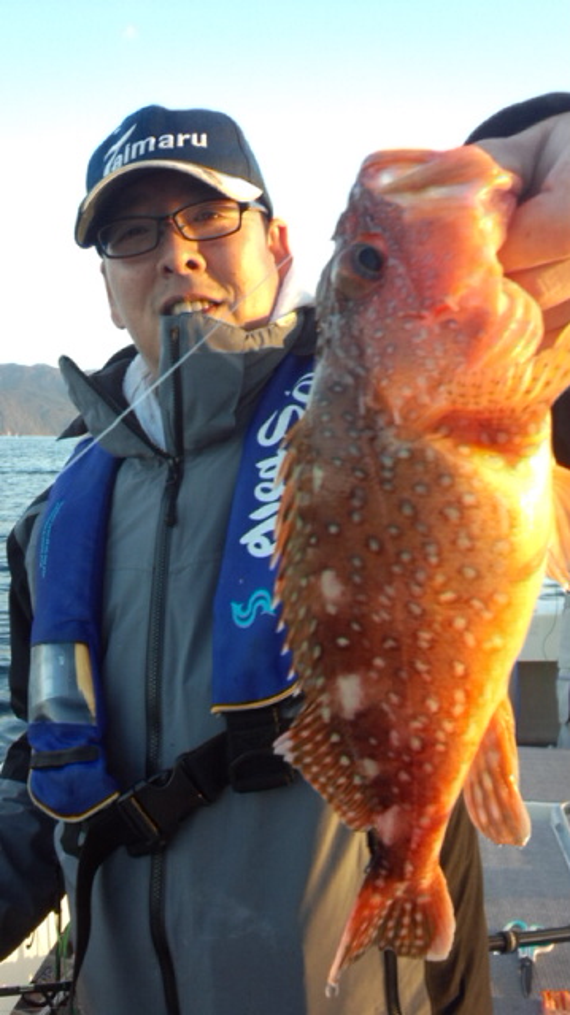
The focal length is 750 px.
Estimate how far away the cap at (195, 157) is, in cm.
70.3
